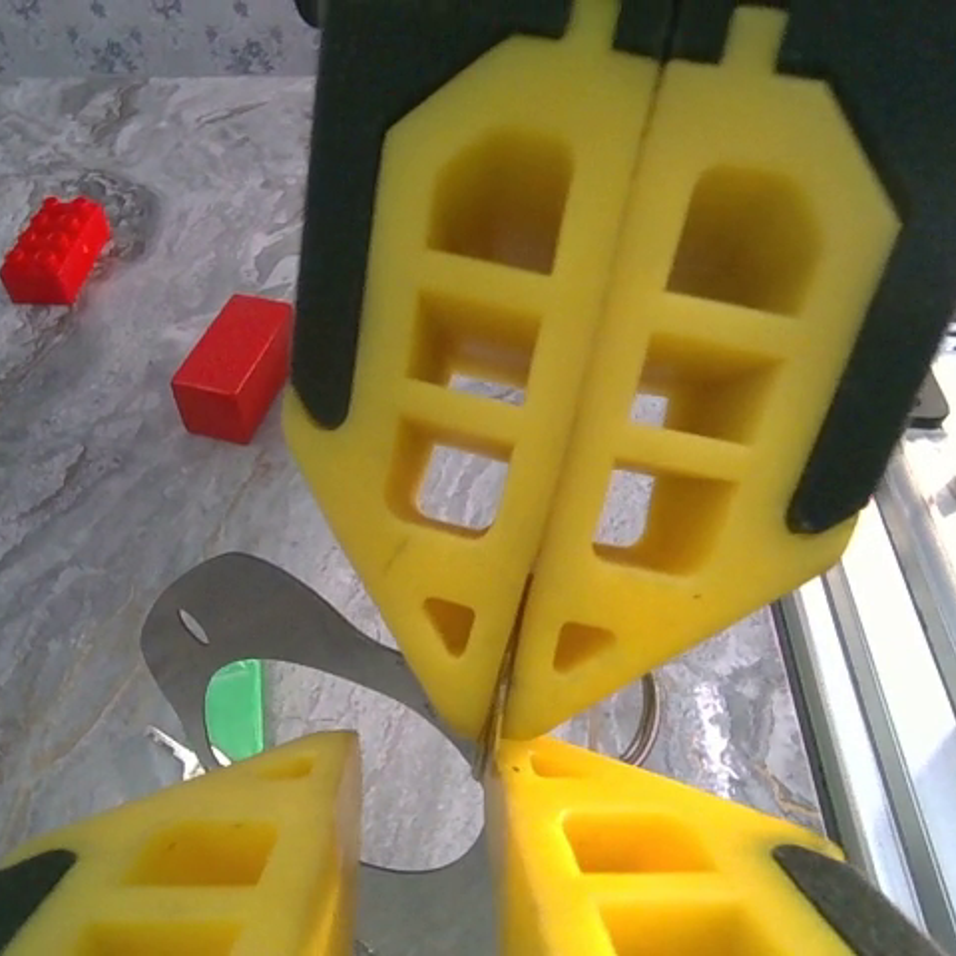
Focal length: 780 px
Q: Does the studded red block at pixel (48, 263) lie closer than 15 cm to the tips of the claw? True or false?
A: false
